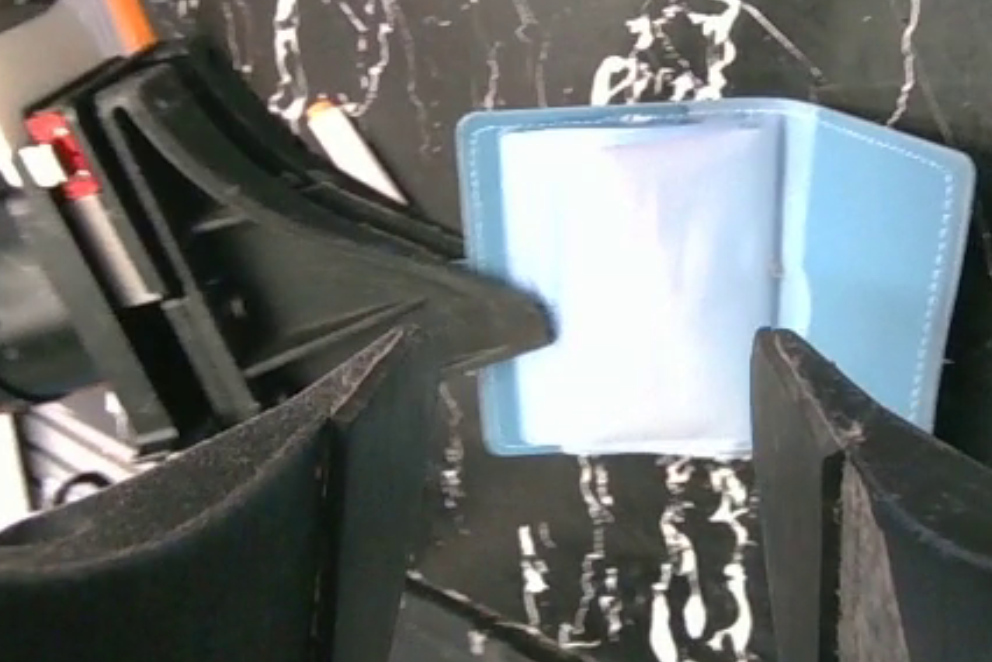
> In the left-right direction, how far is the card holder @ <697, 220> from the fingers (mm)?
It's 24 mm to the right.
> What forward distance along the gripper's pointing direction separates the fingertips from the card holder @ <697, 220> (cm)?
Roughly 8.7 cm.
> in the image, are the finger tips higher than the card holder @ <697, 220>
No.
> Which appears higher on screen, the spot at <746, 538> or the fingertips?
The fingertips are higher in the frame.
